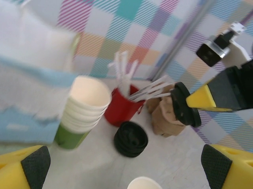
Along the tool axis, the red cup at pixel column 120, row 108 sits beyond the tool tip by 0.326 metres.
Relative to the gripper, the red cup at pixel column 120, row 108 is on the left.
